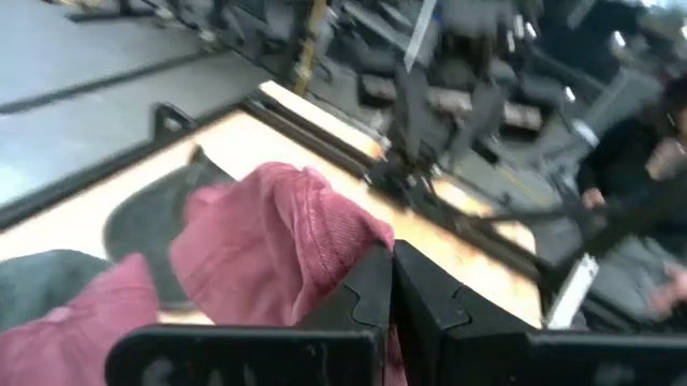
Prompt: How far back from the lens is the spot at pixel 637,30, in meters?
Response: 2.628 m.

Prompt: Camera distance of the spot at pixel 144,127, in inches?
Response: 70.8 in.

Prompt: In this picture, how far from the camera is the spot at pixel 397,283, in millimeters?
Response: 82 mm.

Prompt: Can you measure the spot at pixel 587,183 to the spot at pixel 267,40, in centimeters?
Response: 264.7 cm.

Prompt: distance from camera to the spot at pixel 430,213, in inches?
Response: 27.6 in.

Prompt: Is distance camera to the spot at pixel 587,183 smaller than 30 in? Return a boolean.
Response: False

